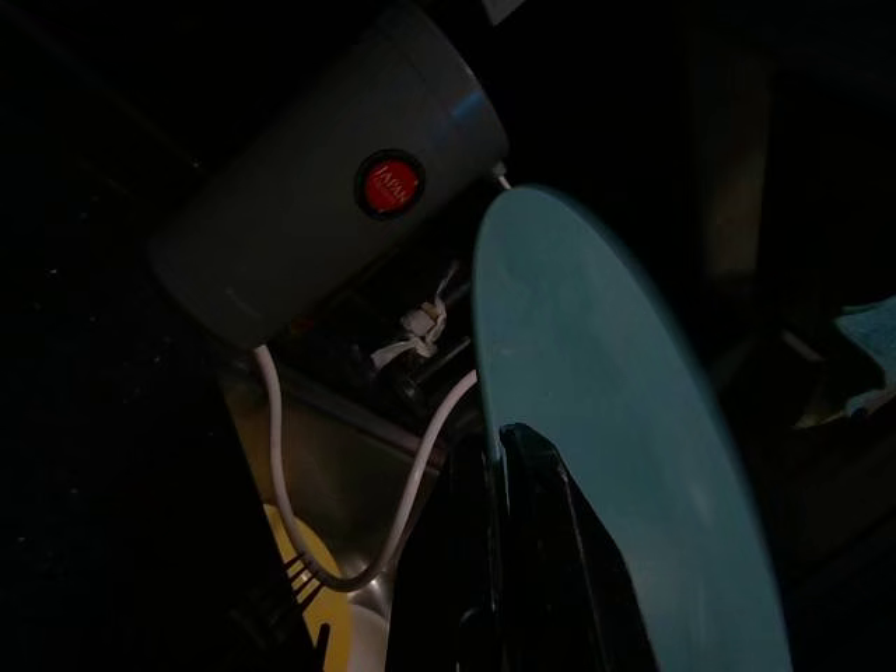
- length estimate for the grey canister: 9.2 in.
- width of the grey canister in scene: 4.4 in.
- camera depth of the grey canister: 14.0 in.
